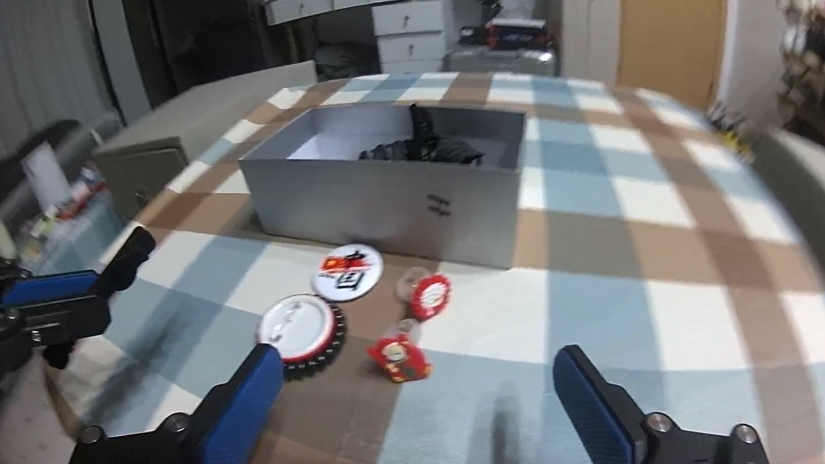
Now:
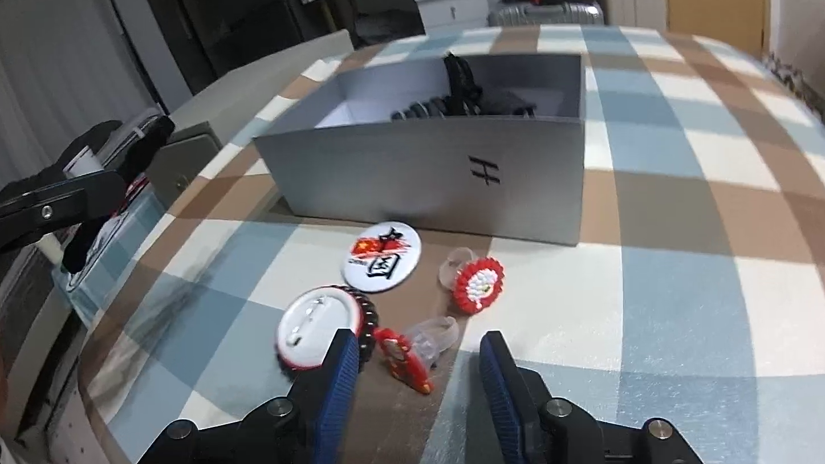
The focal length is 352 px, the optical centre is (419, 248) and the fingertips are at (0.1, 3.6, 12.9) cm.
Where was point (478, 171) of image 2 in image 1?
[433, 206]
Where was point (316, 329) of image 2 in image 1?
[294, 328]
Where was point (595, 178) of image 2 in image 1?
[528, 216]
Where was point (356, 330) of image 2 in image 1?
[328, 332]
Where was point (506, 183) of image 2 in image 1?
[454, 218]
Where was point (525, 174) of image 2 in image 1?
[470, 212]
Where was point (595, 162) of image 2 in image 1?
[529, 203]
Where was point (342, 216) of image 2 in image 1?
[310, 237]
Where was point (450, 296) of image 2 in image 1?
[406, 305]
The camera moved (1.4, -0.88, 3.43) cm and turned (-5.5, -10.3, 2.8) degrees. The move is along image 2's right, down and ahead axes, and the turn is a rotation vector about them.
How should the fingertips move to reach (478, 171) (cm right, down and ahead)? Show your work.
Same point in image 1: (433, 206)
Lens distortion: too large to triangulate
Depth ≈ 14.5 cm
Right of the camera = (x - centre x) × depth / focal length = (478 - 419) × 14.5 / 352 = 2.4 cm
Down from the camera = (y - centre y) × depth / focal length = (171 - 248) × 14.5 / 352 = -3.2 cm
From the fingertips = (right, down, depth) - fingertips = (2.4, -3.2, 14.5) - (0.1, 3.6, 12.9) = (2.3, -6.8, 1.6) cm
Between the fingers? no
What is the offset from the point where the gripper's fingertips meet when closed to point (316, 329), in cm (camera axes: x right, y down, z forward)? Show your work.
Same point in image 1: (294, 328)
Lens distortion: small
Without the rotation = (294, 328) rotated by (5.5, 10.3, -2.8) degrees = (366, 294)
Parallax in x = 366 - 316 = 50 px
Pixels from centre = 366 - 419 = -53 px
Depth = (focal length × move right - pixels from centre × move ahead) / parallax = (352 × 1.4 - (-53) × 3.43) / 50 = (492.8 - (-181.79)) / 50 = 674.59 / 50 = 13.5 cm
Right of the camera ≈ -4.2 cm
Down from the camera ≈ 3.2 cm
From the fingertips = (right, down, depth) - fingertips = (-4.2, 3.2, 13.5) - (0.1, 3.6, 12.9) = (-4.3, -0.4, 0.6) cm
Between the fingers? maybe
